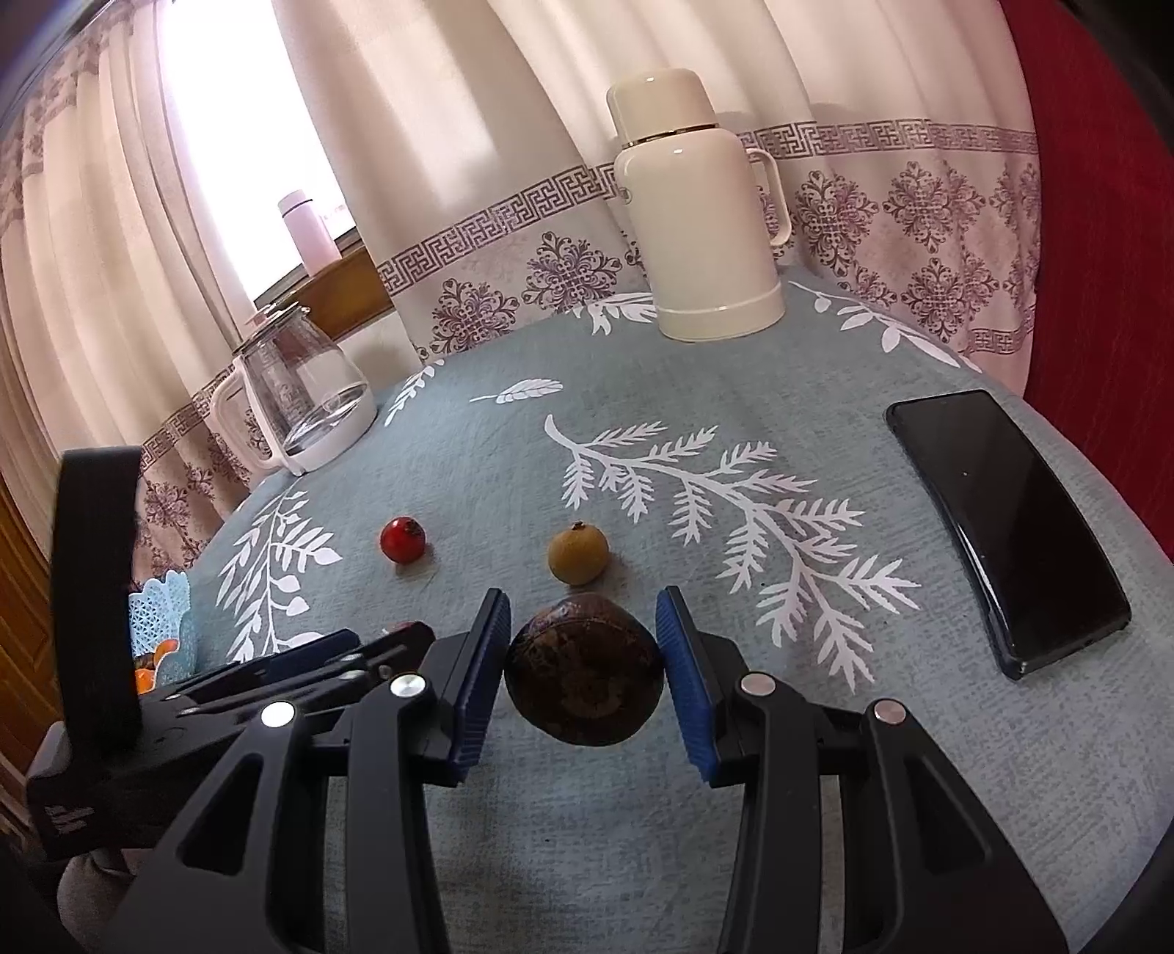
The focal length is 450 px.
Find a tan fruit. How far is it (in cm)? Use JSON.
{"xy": [577, 555], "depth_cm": 20.0}
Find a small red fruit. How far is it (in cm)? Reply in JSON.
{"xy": [401, 541], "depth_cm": 26.1}
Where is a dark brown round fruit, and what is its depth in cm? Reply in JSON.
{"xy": [585, 671], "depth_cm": 10.0}
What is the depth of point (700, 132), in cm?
27.1
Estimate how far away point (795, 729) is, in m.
0.062
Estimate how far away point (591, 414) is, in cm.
32.6
